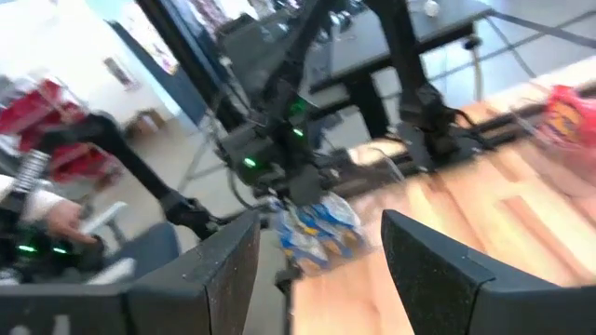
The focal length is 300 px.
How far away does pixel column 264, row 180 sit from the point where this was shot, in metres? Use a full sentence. The camera sees pixel column 264, row 180 at a depth of 0.495 metres.
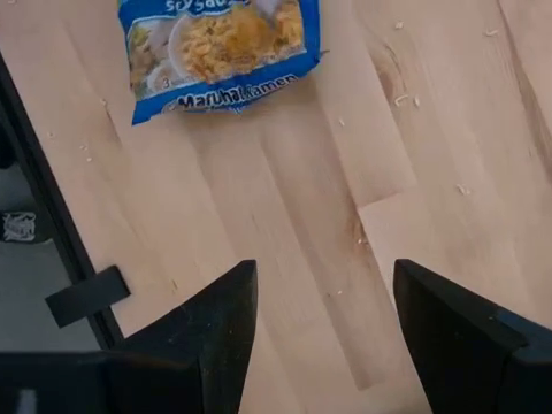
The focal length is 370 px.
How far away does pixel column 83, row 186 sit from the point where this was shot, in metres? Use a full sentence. The camera sees pixel column 83, row 186 at a depth of 0.274 metres.
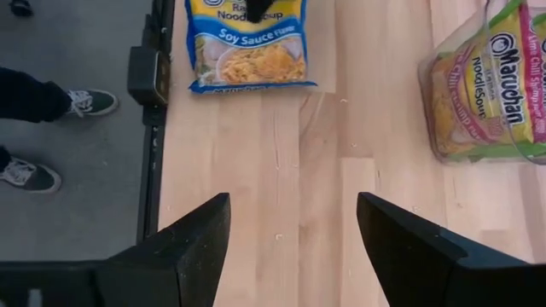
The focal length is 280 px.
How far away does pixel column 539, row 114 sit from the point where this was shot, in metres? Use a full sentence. The camera sees pixel column 539, row 114 at a depth of 0.244 metres.
